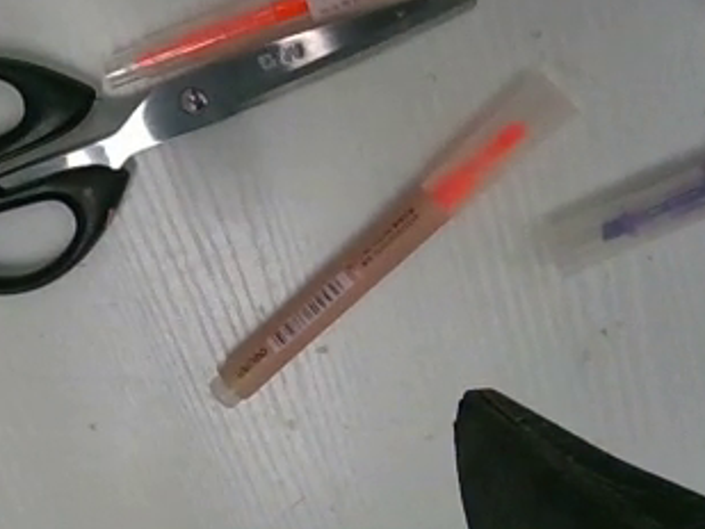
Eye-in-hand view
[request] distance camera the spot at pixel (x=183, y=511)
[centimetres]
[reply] 26.7
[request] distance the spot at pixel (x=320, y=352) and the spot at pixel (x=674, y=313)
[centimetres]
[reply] 9.1
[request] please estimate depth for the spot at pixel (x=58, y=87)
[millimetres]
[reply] 220
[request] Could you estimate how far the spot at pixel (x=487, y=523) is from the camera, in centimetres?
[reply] 13.7
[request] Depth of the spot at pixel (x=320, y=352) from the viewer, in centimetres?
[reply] 24.9
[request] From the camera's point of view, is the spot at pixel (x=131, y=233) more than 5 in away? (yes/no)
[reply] Yes
